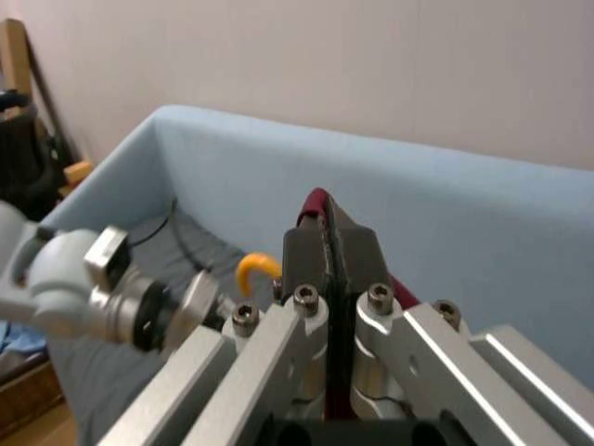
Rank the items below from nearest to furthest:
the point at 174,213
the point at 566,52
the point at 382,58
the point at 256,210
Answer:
the point at 566,52
the point at 382,58
the point at 256,210
the point at 174,213

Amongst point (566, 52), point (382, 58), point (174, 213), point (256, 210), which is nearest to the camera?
point (566, 52)

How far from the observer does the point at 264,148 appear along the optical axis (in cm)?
90.9

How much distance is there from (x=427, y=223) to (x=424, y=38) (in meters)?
0.281

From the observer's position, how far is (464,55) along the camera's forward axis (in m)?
0.578

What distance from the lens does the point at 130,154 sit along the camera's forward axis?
130.6 centimetres

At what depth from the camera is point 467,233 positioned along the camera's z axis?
582 mm

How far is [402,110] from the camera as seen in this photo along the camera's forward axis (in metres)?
0.700

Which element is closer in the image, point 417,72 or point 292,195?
point 417,72

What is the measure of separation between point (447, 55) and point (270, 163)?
19.75 inches

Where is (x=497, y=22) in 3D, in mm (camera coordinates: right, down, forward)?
(357, -264, 523)

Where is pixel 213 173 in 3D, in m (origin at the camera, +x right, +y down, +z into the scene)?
(-0.302, -0.143, 1.132)

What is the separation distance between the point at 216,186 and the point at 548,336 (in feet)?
3.262

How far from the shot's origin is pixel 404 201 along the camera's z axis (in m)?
0.652

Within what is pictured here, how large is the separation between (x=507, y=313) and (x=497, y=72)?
34.0cm

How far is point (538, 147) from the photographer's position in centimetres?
55.6

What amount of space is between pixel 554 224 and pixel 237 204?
868 mm

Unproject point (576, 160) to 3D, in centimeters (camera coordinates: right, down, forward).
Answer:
(49.9, -8.4, 52.6)

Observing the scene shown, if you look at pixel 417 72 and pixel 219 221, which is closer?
pixel 417 72

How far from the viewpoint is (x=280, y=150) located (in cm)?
86.3

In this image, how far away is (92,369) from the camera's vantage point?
79.9cm

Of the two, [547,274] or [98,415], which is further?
[98,415]

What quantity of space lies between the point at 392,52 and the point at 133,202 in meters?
1.178
